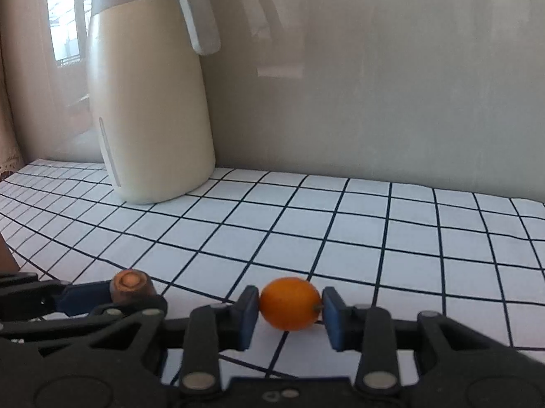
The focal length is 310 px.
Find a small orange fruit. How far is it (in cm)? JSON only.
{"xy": [290, 303], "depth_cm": 13.7}
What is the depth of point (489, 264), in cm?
20.5
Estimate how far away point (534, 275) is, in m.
0.19
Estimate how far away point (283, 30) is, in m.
0.28
